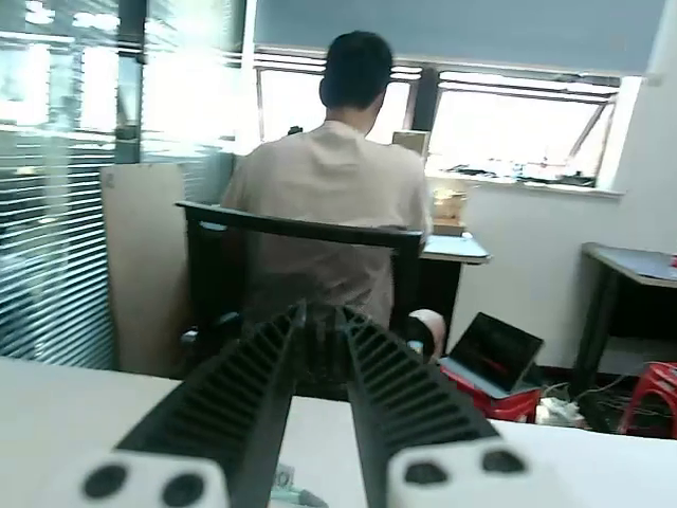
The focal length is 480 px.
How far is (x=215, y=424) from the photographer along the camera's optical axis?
91mm

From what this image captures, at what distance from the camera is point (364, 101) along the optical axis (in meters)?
1.103

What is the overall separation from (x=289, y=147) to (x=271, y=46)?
4.090 ft

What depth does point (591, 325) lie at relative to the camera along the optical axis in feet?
7.225

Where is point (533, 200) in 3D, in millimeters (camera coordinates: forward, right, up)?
(2220, 853, 250)

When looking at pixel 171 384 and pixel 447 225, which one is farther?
pixel 447 225

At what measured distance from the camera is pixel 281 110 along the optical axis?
7.220 ft

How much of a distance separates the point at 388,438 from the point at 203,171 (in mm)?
1797

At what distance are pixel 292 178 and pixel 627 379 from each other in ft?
6.580

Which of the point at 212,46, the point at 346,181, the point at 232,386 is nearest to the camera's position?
the point at 232,386

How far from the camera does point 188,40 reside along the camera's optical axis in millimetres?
1518

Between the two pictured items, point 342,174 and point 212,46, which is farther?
point 212,46

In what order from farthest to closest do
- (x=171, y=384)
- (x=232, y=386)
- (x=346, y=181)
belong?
(x=346, y=181) → (x=171, y=384) → (x=232, y=386)

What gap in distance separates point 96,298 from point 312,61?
4.627 ft

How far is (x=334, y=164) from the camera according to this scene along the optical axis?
1038mm

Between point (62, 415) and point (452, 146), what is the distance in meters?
1.969

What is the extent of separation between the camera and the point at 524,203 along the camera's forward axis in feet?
7.314

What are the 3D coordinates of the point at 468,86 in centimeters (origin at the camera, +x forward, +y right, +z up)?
(215.3, 53.2, 75.7)

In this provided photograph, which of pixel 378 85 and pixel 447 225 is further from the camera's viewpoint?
pixel 447 225

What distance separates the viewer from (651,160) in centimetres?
210.9

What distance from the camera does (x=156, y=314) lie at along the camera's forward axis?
147.2 centimetres

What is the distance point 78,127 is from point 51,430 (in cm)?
78.0

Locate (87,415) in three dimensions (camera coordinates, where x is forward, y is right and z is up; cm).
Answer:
(59.4, -32.6, -20.0)
